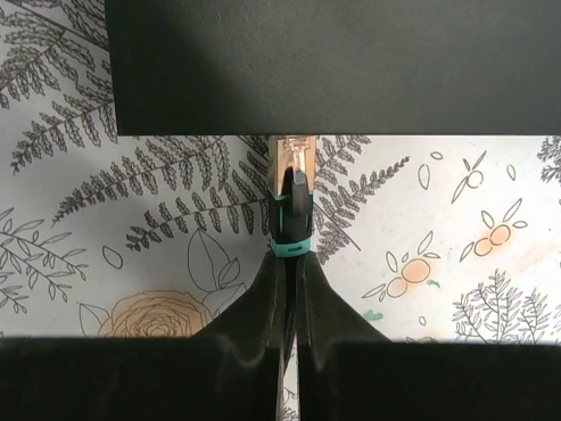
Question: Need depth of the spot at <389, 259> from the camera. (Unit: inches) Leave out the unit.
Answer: 6.6

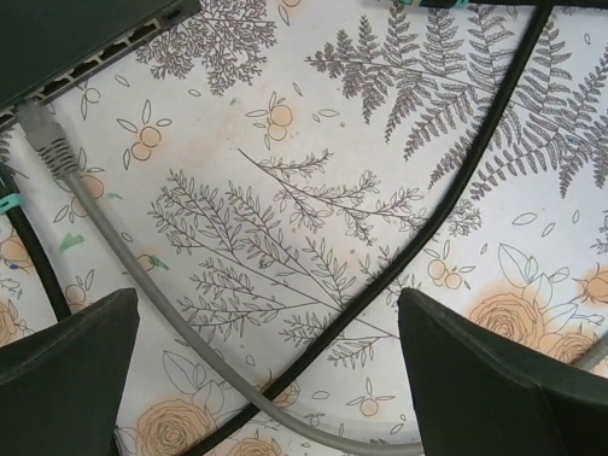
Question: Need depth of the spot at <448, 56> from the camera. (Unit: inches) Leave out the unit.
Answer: 8.9

